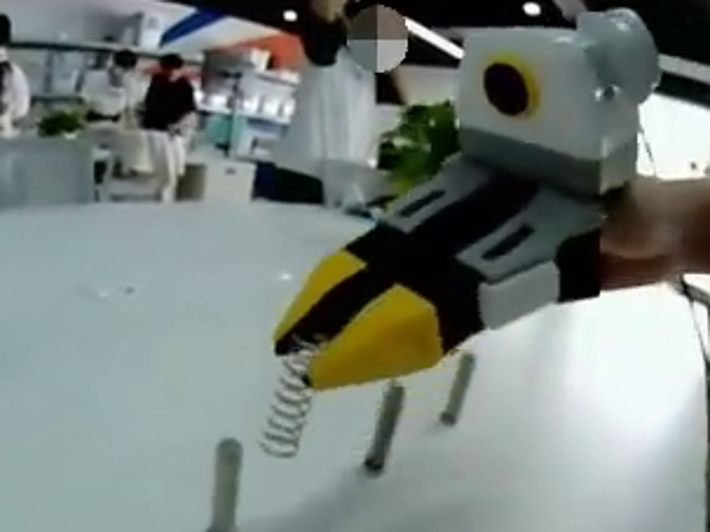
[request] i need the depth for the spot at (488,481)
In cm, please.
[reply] 30.4 cm.
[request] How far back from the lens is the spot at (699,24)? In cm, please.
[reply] 335.2 cm.
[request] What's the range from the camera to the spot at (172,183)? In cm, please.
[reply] 275.3 cm.
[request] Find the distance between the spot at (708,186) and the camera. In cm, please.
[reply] 21.8 cm.
